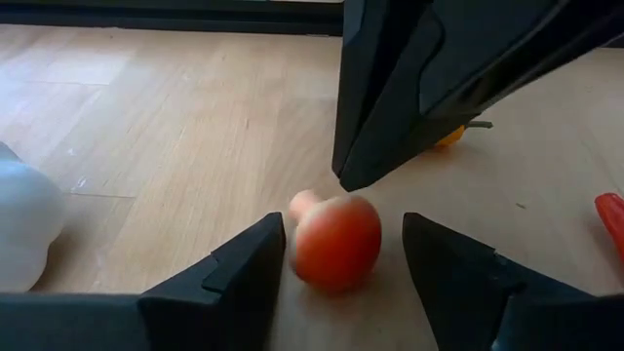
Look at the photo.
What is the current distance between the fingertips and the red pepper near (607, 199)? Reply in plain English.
The gap from the gripper tips to the red pepper near (607, 199) is around 0.092 m.
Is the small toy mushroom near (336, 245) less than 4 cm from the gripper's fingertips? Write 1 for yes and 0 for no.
1
